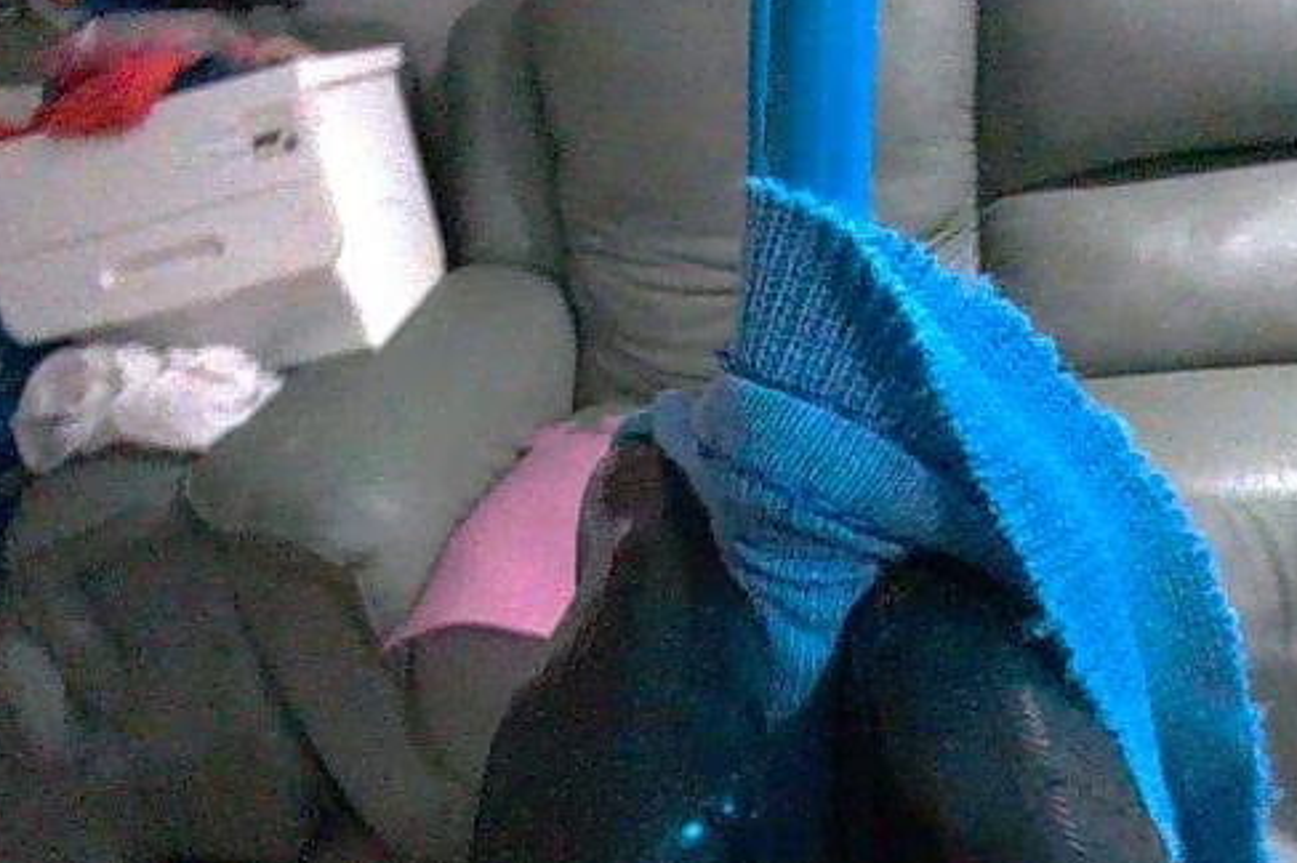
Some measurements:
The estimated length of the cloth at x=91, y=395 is 240 millimeters.
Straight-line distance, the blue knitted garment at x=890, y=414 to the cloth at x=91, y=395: 1070 millimeters.
